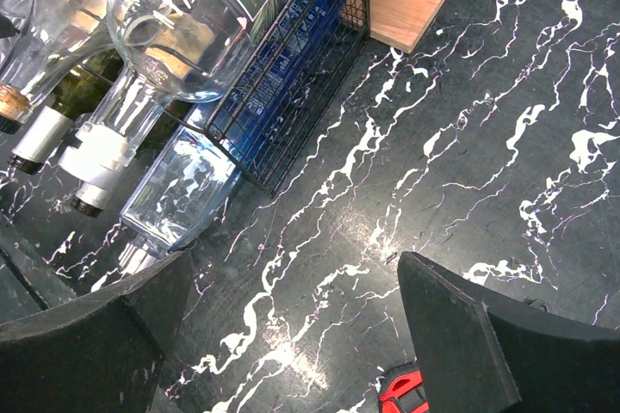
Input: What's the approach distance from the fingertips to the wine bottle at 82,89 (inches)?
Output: Roughly 9.8 in.
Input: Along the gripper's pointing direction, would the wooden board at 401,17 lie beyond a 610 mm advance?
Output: no
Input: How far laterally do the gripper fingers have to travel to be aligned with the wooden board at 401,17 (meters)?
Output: 0.109 m right, approximately.
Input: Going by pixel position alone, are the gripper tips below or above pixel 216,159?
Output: The gripper tips appear below pixel 216,159 in the image.
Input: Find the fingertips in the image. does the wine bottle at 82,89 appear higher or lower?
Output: The wine bottle at 82,89 is higher in the image.
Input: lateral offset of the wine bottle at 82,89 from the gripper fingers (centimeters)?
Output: About 21.0 cm left.
